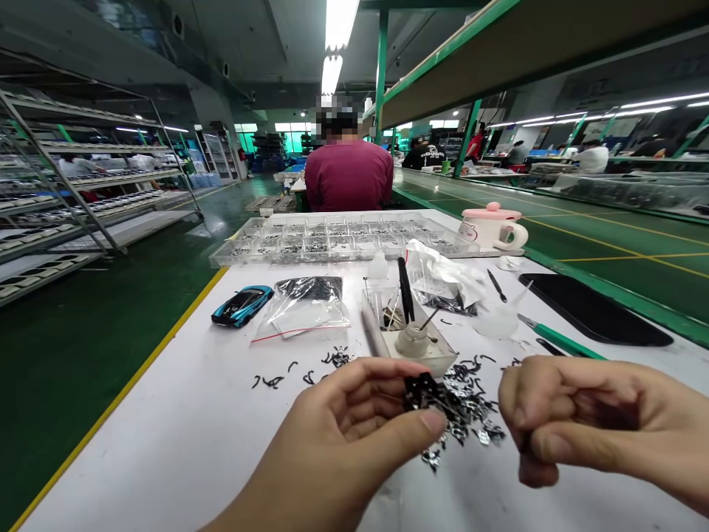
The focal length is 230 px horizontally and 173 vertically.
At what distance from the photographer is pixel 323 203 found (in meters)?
1.161

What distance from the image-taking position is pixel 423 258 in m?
0.346

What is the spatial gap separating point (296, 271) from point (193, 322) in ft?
0.619

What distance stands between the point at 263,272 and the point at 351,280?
0.161m

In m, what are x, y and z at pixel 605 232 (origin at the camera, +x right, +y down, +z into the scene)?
(0.695, -0.124, 0.721)

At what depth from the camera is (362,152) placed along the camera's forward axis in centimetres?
102.9

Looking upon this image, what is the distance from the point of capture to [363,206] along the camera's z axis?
1.142 metres

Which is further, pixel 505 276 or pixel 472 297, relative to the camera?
pixel 505 276

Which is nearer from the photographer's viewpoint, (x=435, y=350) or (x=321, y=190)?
(x=435, y=350)

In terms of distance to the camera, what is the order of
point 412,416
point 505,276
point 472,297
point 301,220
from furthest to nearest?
point 301,220 > point 505,276 > point 472,297 > point 412,416

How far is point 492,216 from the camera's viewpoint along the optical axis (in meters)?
0.501

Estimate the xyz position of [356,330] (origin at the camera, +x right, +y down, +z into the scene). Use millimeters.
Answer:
(1, 105, 291)

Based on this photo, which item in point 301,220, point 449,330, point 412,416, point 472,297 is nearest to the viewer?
point 412,416

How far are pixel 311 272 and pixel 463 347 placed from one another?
0.268 metres

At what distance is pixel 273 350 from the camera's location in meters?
0.255

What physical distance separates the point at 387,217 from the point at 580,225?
588 millimetres

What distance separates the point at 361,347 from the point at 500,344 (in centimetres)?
16.0

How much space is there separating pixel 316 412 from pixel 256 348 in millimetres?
166

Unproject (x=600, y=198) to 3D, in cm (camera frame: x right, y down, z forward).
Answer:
(98.8, -36.1, 104.2)

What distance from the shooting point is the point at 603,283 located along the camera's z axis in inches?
16.87

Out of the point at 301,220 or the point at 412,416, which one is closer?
the point at 412,416

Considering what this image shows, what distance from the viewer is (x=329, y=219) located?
0.681m

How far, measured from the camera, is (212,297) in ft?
1.109
